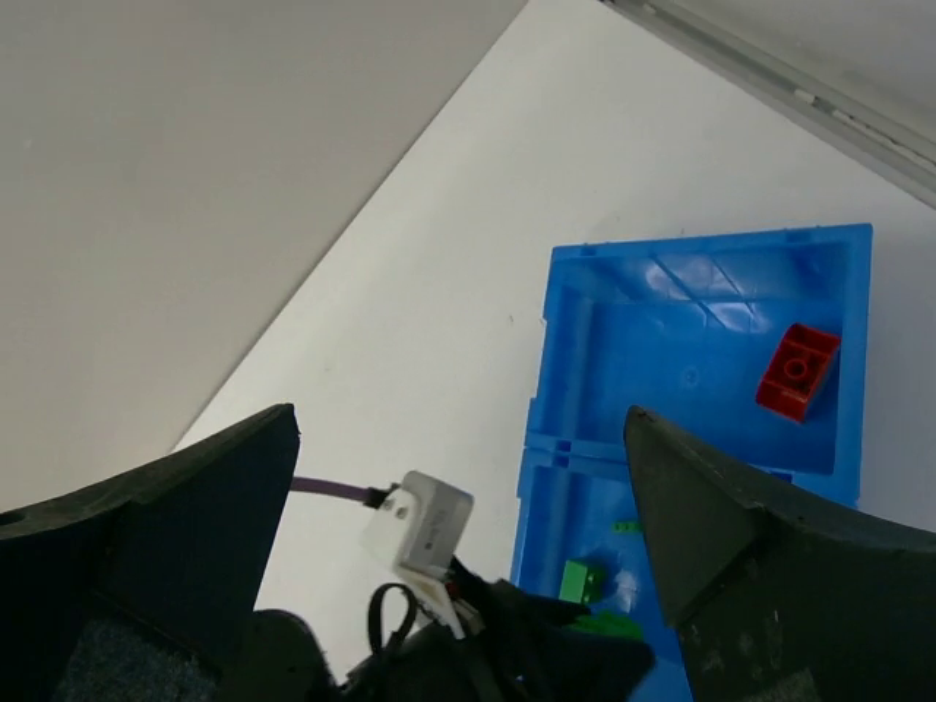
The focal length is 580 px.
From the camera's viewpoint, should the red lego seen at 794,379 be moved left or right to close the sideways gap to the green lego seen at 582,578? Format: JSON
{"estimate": "left"}

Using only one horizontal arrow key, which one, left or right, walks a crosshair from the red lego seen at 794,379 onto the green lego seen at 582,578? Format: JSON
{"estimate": "left"}

